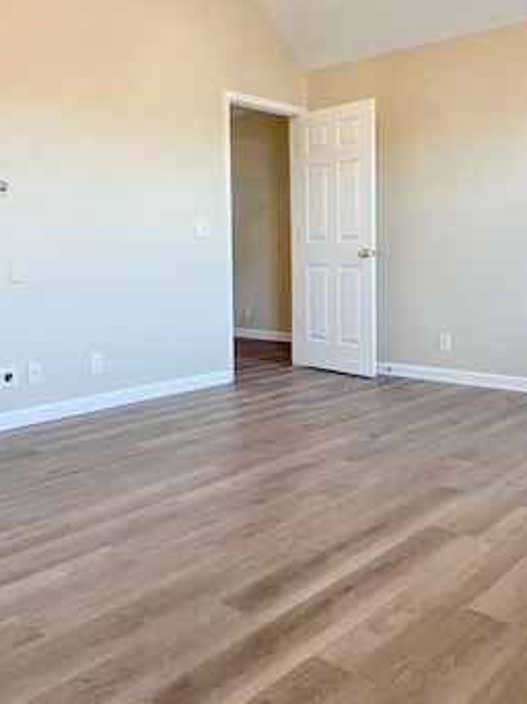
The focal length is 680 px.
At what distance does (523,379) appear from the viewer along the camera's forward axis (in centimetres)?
468

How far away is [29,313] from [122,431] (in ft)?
2.90

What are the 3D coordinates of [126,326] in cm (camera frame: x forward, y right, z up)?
(450, -88, 21)

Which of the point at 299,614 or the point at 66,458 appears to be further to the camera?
the point at 66,458

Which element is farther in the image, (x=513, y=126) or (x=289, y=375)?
(x=289, y=375)

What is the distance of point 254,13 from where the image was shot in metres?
5.05

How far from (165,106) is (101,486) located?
272cm

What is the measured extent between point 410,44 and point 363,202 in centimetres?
127

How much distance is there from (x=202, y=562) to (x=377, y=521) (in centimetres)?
67

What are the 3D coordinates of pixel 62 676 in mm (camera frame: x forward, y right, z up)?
(1727, -469, -751)

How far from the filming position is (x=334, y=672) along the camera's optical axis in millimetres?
1695

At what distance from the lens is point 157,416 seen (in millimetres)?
4185

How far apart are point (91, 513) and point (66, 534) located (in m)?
0.19

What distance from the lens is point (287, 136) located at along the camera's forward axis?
6915 millimetres

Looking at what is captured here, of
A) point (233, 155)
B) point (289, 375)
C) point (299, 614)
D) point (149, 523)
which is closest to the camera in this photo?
point (299, 614)

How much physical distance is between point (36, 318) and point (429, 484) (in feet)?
8.02

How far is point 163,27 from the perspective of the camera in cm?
444

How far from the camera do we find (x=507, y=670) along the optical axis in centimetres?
169

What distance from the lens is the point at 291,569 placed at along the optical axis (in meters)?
2.20

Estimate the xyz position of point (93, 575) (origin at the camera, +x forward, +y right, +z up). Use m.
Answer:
(2.22, -0.52, -0.67)

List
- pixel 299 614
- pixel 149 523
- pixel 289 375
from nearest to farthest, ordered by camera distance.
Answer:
pixel 299 614 → pixel 149 523 → pixel 289 375

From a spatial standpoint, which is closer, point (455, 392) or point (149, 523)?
point (149, 523)

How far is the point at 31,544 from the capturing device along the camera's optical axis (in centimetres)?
246
